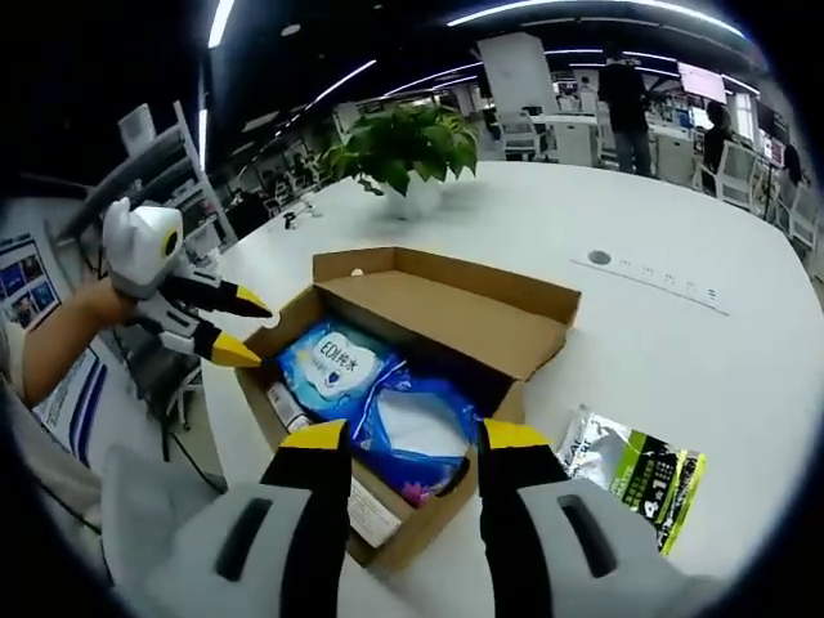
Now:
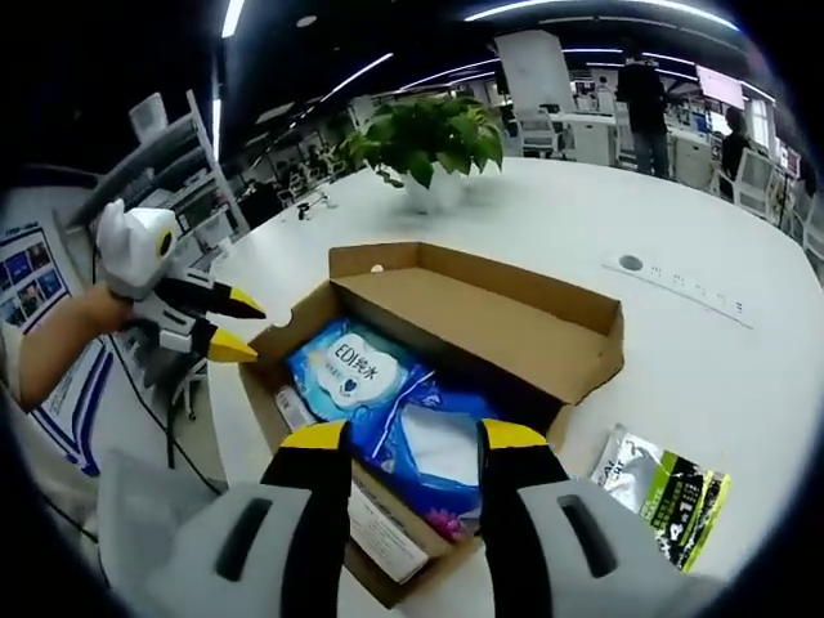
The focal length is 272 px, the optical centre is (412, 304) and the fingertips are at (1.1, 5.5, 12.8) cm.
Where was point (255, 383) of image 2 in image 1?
[250, 382]
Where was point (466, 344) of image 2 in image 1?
[435, 335]
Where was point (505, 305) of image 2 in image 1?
[473, 301]
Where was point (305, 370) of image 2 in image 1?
[294, 366]
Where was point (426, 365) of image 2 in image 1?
[399, 355]
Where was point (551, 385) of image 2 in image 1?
[508, 366]
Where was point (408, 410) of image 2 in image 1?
[384, 395]
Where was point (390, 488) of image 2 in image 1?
[367, 464]
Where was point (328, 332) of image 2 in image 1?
[314, 332]
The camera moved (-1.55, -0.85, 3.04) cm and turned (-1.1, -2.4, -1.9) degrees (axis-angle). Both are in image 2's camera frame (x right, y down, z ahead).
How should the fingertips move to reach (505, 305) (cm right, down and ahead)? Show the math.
Same point in image 1: (473, 301)
Lens distortion: too large to triangulate
Depth by eye ≈ 28.8 cm
Right of the camera ≈ 10.2 cm
Down from the camera ≈ 0.1 cm
From the fingertips = (right, down, depth) - fingertips = (10.2, 0.1, 28.8) - (1.1, 5.5, 12.8) = (9.1, -5.4, 16.0) cm
Between the fingers? no
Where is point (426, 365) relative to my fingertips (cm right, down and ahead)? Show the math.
Same point in image 1: (399, 355)
Lens distortion: small
With the camera's turn undone = (399, 355) rotated by (1.1, 2.4, 1.9) degrees = (409, 349)
Disparity in x = 409 - 426 = -17 px
Pixels from centre = 409 - 412 = -3 px
Depth = (focal length * move right - pixels from centre * move ahead) / disparity = (272 * (-1.55) - (-3) * 3.04) / (-17) = (-421.6 - (-9.12)) / (-17) = -412.48 / (-17) = 24.3 cm
Right of the camera ≈ 1.2 cm
Down from the camera ≈ 5.6 cm
From the fingertips = (right, down, depth) - fingertips = (1.2, 5.6, 24.3) - (1.1, 5.5, 12.8) = (0.1, 0.1, 11.5) cm
Between the fingers? no
